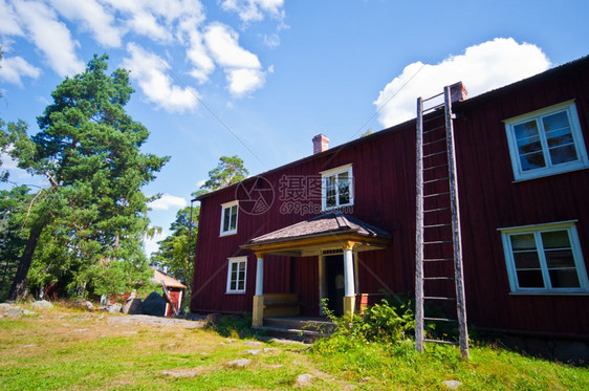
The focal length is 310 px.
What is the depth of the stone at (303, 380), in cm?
509.6
